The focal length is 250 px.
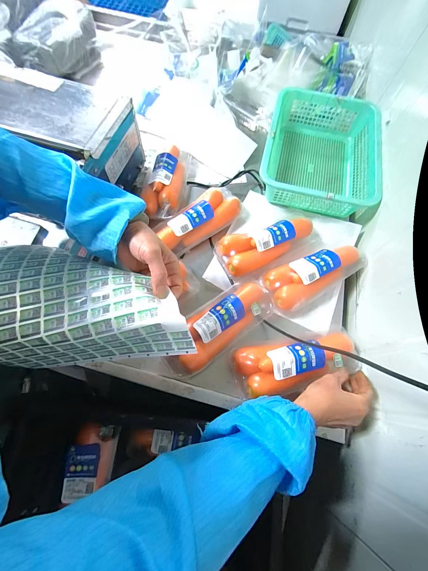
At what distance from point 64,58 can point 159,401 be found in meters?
1.009

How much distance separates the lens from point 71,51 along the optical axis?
29.54 inches

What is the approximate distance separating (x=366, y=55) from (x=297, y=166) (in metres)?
0.558

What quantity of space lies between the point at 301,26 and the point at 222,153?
126.3 cm

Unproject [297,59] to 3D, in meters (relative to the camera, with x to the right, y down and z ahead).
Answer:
(0.278, -0.755, 0.839)

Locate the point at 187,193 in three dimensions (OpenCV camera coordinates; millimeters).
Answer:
(-69, -241, 659)

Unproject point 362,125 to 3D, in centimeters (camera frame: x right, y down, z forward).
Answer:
(41.9, -45.1, 70.8)

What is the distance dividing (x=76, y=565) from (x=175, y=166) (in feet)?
2.166

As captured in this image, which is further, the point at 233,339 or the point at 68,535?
the point at 233,339

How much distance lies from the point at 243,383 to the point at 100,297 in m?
0.296

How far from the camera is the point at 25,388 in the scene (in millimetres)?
403

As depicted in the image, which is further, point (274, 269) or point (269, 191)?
point (269, 191)

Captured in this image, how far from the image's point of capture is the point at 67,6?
76.7cm

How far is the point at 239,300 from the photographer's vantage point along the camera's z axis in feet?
1.591

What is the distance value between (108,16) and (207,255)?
98.5 cm

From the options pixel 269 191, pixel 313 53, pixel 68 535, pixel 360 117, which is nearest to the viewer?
pixel 68 535

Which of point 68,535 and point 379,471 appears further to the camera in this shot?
point 379,471

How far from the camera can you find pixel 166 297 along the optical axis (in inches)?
13.45

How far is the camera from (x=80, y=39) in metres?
0.757

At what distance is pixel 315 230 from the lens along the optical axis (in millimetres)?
598

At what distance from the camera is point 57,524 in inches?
7.72

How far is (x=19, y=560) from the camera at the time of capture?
16.2cm

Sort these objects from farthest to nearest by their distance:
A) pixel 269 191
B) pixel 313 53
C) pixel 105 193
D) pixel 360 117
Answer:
pixel 313 53
pixel 360 117
pixel 269 191
pixel 105 193
